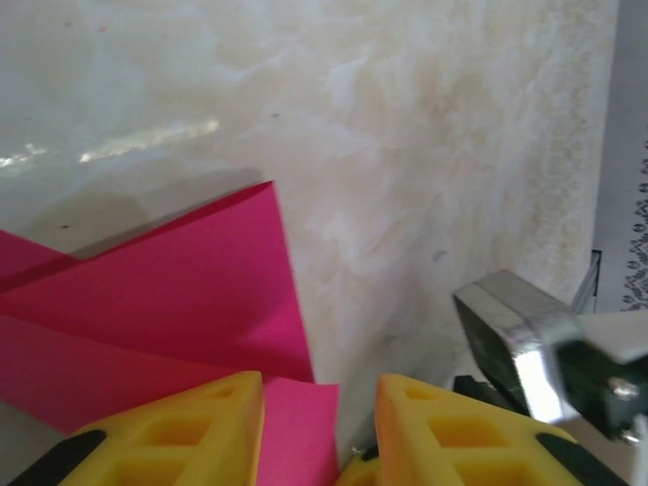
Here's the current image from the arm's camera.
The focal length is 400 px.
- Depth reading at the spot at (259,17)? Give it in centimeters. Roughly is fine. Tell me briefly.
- 10 cm.
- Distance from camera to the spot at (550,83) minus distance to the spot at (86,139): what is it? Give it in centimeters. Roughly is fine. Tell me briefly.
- The spot at (550,83) is farther by 21 cm.
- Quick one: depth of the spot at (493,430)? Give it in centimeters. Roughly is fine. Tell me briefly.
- Approximately 7 cm.
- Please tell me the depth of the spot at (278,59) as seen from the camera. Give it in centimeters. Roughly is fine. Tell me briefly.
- The spot at (278,59) sits about 11 cm away.
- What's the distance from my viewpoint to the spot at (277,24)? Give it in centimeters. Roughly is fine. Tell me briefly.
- The camera is 11 cm from the spot at (277,24).
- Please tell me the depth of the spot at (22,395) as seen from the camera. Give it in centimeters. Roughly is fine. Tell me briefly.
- It's about 7 cm away.
